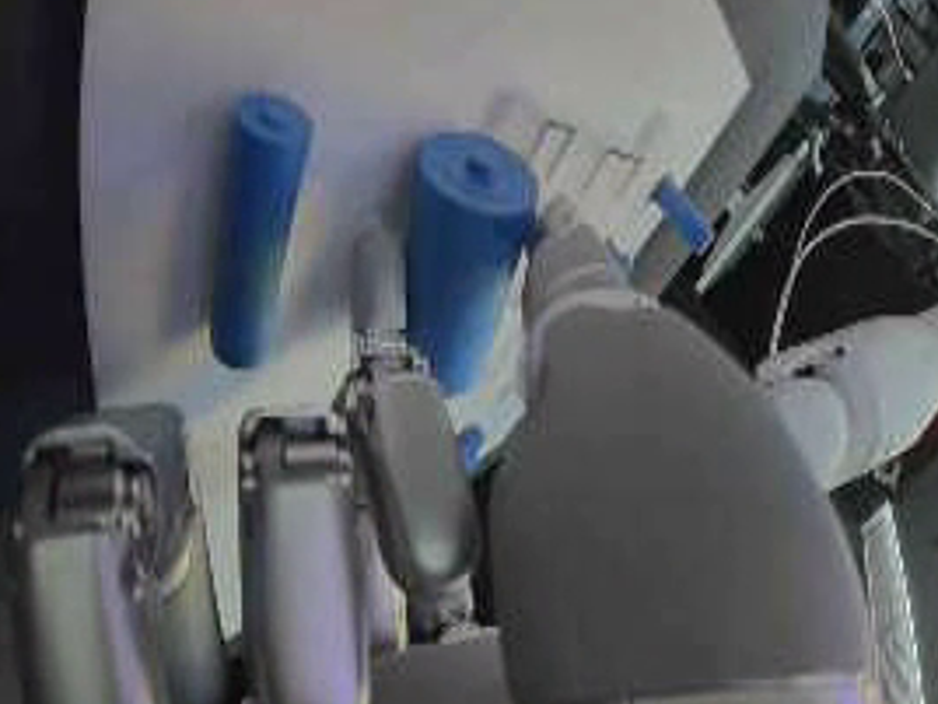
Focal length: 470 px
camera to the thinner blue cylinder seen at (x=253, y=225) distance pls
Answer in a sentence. The camera sees the thinner blue cylinder seen at (x=253, y=225) at a depth of 7.8 centimetres.
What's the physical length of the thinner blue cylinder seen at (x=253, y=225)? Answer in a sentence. Judging from the image, the thinner blue cylinder seen at (x=253, y=225) is about 4.7 centimetres long.
